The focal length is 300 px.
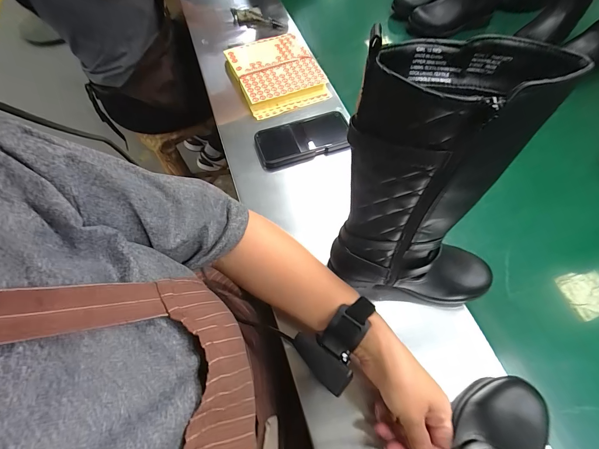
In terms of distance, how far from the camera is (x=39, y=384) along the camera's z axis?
0.14 m

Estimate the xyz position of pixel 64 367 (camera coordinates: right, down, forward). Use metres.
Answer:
(-0.116, 0.071, 0.148)

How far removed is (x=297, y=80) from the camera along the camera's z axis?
0.58 m

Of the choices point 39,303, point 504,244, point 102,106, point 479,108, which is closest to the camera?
point 39,303

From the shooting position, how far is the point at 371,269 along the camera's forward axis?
0.36 m

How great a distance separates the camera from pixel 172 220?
0.861 ft

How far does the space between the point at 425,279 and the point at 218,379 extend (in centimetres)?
25.8

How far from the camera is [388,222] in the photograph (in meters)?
0.29

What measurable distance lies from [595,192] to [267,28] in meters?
0.75

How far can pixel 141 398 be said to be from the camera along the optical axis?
0.17 m

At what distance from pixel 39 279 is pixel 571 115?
30.87 inches

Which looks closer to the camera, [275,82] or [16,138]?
[16,138]

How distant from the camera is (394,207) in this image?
0.27m

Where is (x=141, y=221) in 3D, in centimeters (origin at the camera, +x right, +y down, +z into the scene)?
(-12.0, -0.2, 22.6)

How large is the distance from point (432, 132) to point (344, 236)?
0.17 m

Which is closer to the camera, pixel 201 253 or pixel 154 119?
pixel 201 253

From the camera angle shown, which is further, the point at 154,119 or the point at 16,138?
the point at 154,119

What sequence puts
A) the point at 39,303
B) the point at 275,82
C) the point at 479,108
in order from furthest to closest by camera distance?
the point at 275,82, the point at 479,108, the point at 39,303

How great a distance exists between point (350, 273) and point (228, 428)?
0.22 m

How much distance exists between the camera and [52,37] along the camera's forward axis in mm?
1509

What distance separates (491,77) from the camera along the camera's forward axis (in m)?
0.21

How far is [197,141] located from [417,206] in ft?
3.67

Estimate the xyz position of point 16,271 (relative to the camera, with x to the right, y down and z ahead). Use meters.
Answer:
(-0.139, 0.023, 0.147)
